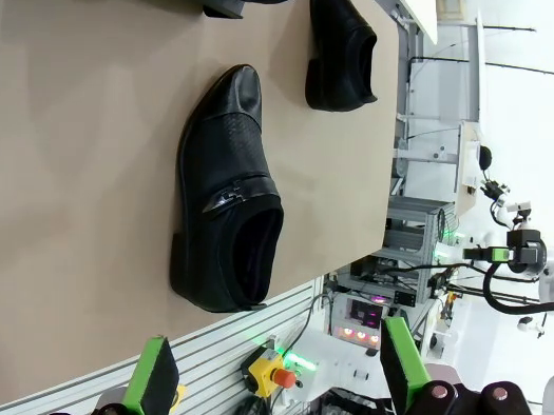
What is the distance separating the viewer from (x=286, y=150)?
21.81 inches

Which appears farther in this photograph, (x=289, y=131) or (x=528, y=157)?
(x=528, y=157)

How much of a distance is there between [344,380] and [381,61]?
29.11 inches

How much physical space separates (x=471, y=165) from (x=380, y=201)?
5.532 feet

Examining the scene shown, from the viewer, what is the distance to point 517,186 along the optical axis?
124.03 inches

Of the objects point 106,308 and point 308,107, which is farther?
point 308,107

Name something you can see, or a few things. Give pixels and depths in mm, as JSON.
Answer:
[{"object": "table", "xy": [58, 130], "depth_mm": 276}]

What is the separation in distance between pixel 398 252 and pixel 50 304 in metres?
2.672

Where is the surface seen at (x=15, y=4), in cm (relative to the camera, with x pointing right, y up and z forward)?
(-20.2, 16.3, 21.9)

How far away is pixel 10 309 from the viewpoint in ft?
0.827

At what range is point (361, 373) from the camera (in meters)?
0.783

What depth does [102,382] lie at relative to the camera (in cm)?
48.4

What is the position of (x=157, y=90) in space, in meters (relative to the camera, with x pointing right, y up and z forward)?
(-0.117, 0.117, 0.356)

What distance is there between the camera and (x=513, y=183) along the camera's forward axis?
3175 mm

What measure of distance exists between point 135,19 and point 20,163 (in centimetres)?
17.1

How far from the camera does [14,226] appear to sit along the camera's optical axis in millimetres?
253

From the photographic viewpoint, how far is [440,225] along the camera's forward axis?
2.420m

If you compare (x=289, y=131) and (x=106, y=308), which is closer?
(x=106, y=308)
